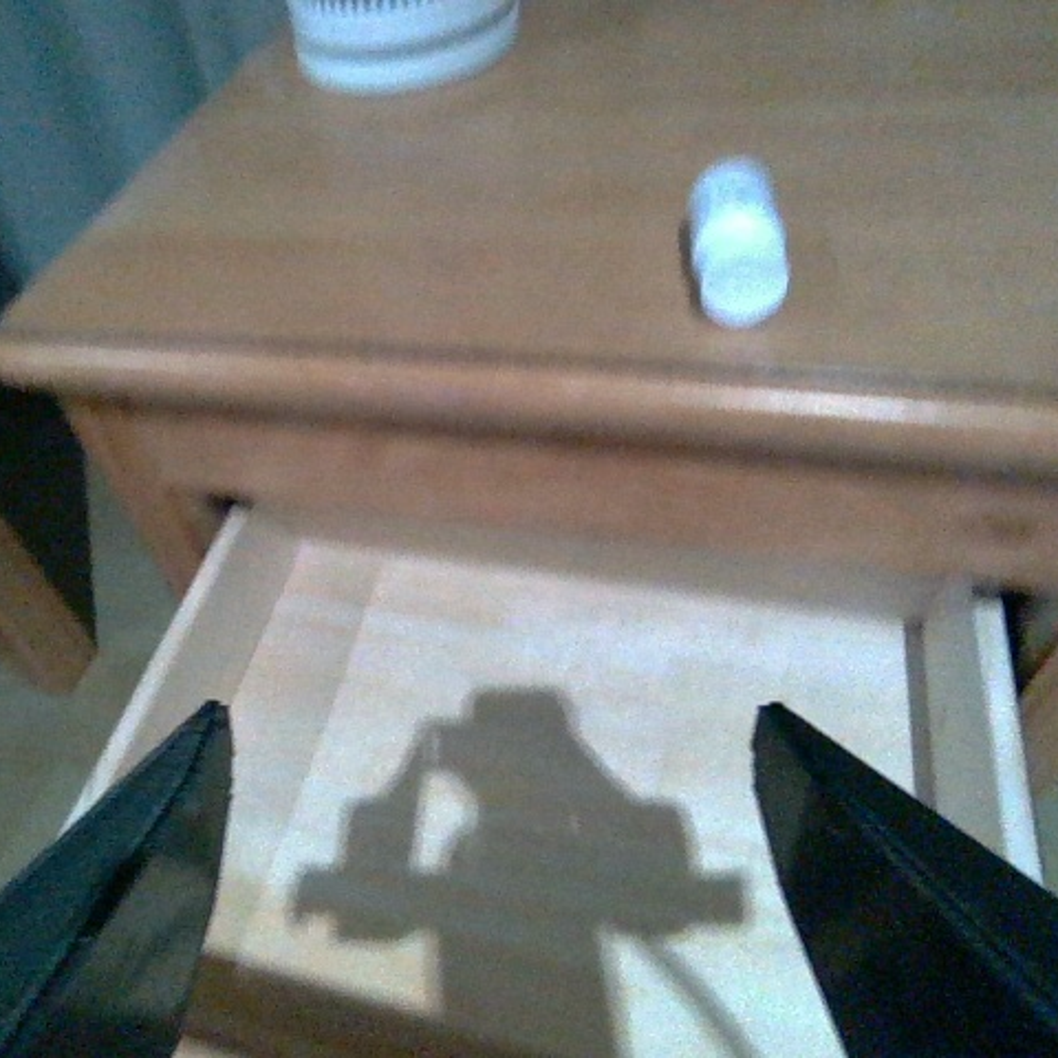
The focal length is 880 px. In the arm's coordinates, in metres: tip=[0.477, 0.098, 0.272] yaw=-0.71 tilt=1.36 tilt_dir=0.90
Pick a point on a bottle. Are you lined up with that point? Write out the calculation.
Bottle: at (739, 236)
Going straight down, the gripper lands at: (540, 1030)
Error right in the image ≈ 0.088 m
Error up in the image ≈ 0.215 m
Image right, in the arm's axes = (cos(yaw), sin(yaw)) = (cos(-0.71), sin(-0.71)) = (0.758, -0.652)
Image up, in the arm's axes = (-sin(yaw), cos(yaw)) = (0.652, 0.758)
Move = error right · image right + error up · image up = 0.088 · (0.758, -0.652) + 0.215 · (0.652, 0.758) = (0.207, 0.106) m
New position = tip + move = (0.477, 0.098) + (0.207, 0.106) = (0.684, 0.204) m
Length of the move = √(0.207² + 0.106²) = 0.233 m
Lined up (within 0.02 m)? 0.233 ≥ 0.02, so no
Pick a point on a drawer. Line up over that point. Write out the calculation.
Drawer: at (208, 616)
Going straight down, the gripper lands at: (540, 1030)
Error right in the image ≈ -0.150 m
Error up in the image ≈ 0.235 m
Image right, in the arm's axes = (cos(yaw), sin(yaw)) = (cos(-0.71), sin(-0.71)) = (0.758, -0.652)
Image up, in the arm's axes = (-sin(yaw), cos(yaw)) = (0.652, 0.758)
Move = error right · image right + error up · image up = -0.150 · (0.758, -0.652) + 0.235 · (0.652, 0.758) = (0.040, 0.276) m
New position = tip + move = (0.477, 0.098) + (0.040, 0.276) = (0.517, 0.374) m
Length of the move = √(0.040² + 0.276²) = 0.279 m
Lined up before the move (within 0.02 m)? 0.279 ≥ 0.02, so no
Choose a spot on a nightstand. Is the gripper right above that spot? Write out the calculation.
Nightstand: at (439, 243)
Going straight down, the gripper lands at: (540, 1030)
Error right in the image ≈ -0.012 m
Error up in the image ≈ 0.287 m
Image right, in the arm's axes = (cos(yaw), sin(yaw)) = (cos(-0.71), sin(-0.71)) = (0.758, -0.652)
Image up, in the arm's axes = (-sin(yaw), cos(yaw)) = (0.652, 0.758)
Move = error right · image right + error up · image up = -0.012 · (0.758, -0.652) + 0.287 · (0.652, 0.758) = (0.178, 0.225) m
New position = tip + move = (0.477, 0.098) + (0.178, 0.225) = (0.655, 0.323) m
Length of the move = √(0.178² + 0.225²) = 0.287 m
Lined up (within 0.02 m)? 0.287 ≥ 0.02, so no
